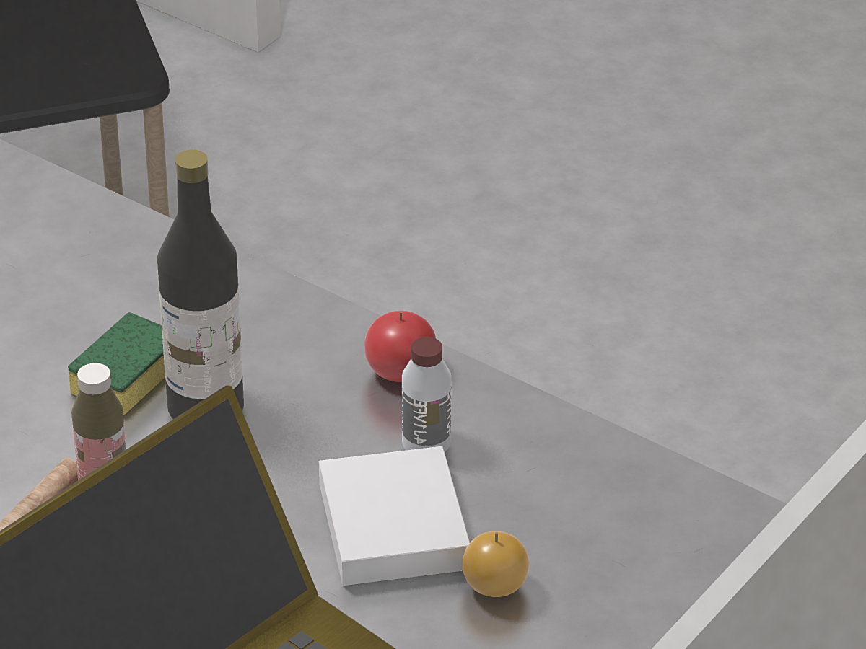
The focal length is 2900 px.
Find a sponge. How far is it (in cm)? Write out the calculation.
Pixel: (126, 358)
Edges: (97, 339), (147, 393)
Size in the image = √((147 − 97)² + (393 − 339)²) = 74 px
Actual size ≈ 7.6 cm
Distance = focal length × actual size ÷ size in the image = 2900 × 7.6 ÷ 74 = 297.8 cm
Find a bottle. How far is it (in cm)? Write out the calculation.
Pixel: (97, 420)
Edges: (72, 422), (122, 418)
Size in the image = √((122 − 72)² + (422 − 418)²) = 50 px
Actual size ≈ 4.7 cm
Distance = focal length × actual size ÷ size in the image = 2900 × 4.7 ÷ 50 = 272.6 cm
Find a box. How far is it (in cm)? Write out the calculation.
Pixel: (392, 515)
Edges: (328, 523), (459, 507)
Size in the image = √((459 − 328)² + (523 − 507)²) = 132 px
Actual size ≈ 12.4 cm
Distance = focal length × actual size ÷ size in the image = 2900 × 12.4 ÷ 132 = 272.4 cm
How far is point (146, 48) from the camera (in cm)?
419.3
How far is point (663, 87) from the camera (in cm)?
493.4
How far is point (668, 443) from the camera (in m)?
4.22
